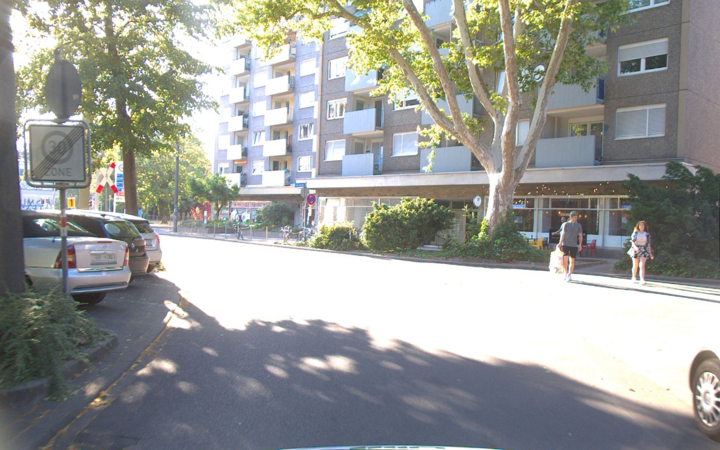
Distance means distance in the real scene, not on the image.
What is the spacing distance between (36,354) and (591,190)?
89.9ft

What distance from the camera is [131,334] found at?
25.7 ft

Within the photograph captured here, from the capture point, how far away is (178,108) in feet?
58.6

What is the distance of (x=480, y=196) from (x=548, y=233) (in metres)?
4.50

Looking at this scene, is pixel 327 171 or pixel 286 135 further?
pixel 286 135

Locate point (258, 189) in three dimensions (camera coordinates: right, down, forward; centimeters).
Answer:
(-1008, -287, 5705)

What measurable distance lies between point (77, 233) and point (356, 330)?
14.8 feet

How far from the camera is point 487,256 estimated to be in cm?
2316

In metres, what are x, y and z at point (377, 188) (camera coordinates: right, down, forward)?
(0.76, -2.02, 39.53)

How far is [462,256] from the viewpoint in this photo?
23898mm

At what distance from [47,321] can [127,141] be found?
11.0m

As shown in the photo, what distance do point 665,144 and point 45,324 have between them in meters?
26.9

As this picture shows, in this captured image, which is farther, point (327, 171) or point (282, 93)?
point (282, 93)

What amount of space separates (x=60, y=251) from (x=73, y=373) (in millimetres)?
3383

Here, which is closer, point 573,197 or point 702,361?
point 702,361

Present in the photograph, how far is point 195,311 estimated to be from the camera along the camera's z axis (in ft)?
32.2

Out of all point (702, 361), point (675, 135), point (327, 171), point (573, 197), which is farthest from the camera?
point (327, 171)

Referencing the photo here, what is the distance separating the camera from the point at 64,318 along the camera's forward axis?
5898 mm

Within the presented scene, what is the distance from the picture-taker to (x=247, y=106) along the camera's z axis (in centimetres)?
6322

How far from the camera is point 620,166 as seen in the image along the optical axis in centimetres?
2640

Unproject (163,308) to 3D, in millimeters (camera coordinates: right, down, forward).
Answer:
(-3341, 1368, 9979)

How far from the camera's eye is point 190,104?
1714cm

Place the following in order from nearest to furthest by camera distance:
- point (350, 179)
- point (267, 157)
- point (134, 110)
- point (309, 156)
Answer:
point (134, 110), point (350, 179), point (309, 156), point (267, 157)
